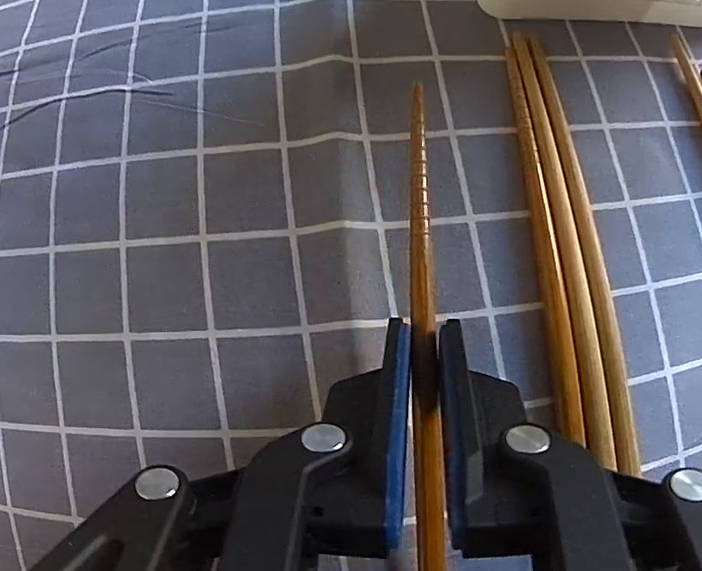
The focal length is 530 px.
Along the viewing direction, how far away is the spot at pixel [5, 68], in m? About 0.162 m.
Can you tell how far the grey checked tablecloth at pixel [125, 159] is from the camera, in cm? About 15.4 cm.
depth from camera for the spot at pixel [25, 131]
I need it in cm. About 15.6 cm.
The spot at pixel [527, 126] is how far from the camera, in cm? About 15.0 cm.
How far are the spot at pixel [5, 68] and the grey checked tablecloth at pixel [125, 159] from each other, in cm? About 7.7 cm.
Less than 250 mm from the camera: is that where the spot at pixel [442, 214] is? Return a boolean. True
